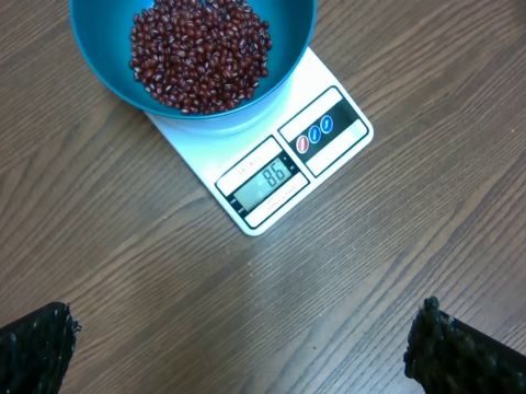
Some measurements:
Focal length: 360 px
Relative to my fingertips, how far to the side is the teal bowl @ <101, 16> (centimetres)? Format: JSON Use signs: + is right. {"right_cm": -11}
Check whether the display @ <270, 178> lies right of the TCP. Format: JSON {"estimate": true}
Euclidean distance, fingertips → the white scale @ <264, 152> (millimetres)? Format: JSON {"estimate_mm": 231}
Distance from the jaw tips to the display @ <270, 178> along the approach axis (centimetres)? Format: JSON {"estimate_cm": 22}
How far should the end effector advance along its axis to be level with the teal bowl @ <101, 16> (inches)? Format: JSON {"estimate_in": 9}
